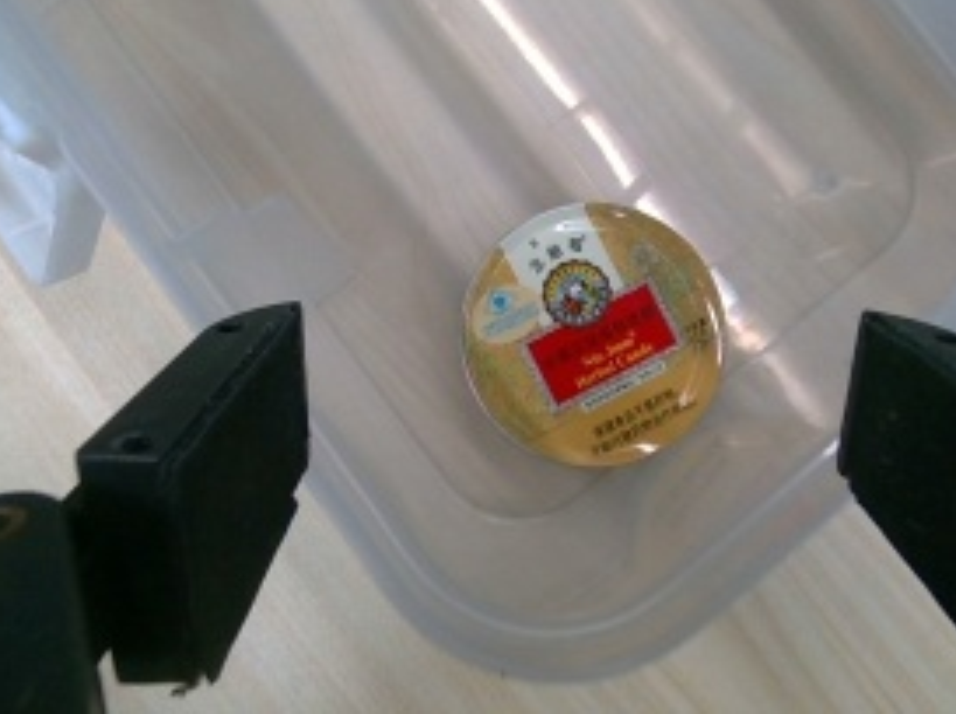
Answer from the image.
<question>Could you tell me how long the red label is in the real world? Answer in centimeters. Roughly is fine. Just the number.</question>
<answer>4</answer>
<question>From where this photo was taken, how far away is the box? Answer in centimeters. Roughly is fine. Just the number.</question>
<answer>24</answer>
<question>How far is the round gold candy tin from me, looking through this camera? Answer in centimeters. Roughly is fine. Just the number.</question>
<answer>20</answer>
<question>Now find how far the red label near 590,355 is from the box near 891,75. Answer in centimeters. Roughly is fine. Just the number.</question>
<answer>14</answer>
